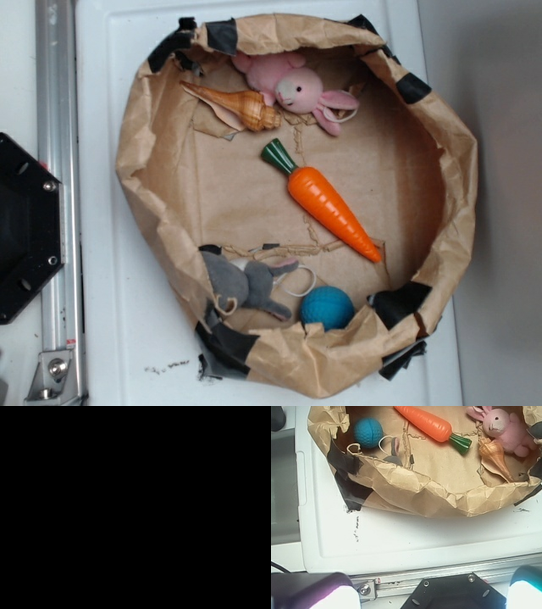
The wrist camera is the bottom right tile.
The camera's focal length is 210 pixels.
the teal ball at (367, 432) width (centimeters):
3.9
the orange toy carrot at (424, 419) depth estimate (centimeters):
28.4
